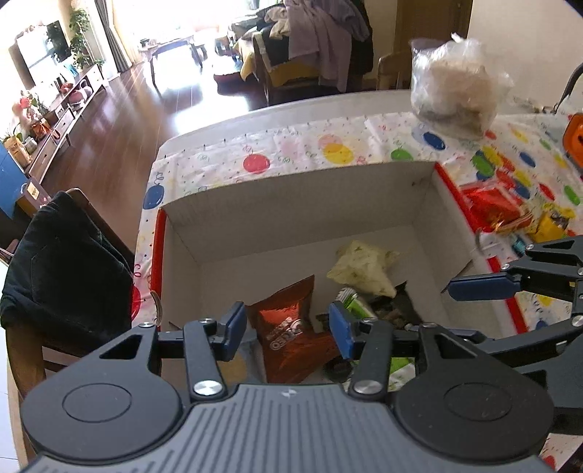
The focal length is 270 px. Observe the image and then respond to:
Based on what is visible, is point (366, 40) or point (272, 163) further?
point (366, 40)

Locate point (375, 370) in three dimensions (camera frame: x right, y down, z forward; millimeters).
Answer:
(24, 35, 66)

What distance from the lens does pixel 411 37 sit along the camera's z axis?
1619mm

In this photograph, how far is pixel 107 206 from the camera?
4.943ft

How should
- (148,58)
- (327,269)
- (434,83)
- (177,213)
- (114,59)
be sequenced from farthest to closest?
(114,59), (148,58), (434,83), (327,269), (177,213)

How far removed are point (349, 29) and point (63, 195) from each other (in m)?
1.85

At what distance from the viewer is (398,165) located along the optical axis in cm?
24.2

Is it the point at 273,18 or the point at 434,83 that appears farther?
the point at 273,18

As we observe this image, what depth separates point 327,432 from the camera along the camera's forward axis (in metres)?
0.04

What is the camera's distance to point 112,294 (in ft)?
1.62

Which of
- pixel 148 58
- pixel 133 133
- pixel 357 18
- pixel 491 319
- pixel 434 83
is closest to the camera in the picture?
pixel 491 319

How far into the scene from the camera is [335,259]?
30.8 cm

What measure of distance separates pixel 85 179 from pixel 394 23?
276.6 cm

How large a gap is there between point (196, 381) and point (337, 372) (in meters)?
0.20

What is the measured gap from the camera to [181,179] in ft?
1.34

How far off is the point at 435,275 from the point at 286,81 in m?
1.90

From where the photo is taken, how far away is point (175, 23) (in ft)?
8.87

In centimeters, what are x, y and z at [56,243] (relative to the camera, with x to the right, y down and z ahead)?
(-43.7, 0.1, 37.6)

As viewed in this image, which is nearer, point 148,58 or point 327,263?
point 327,263

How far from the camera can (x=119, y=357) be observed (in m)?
0.07

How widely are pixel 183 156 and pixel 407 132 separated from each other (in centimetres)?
40.9

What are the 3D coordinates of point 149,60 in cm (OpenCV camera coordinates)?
(-159.8, -209.1, 231.4)

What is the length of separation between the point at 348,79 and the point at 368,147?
1.69 metres
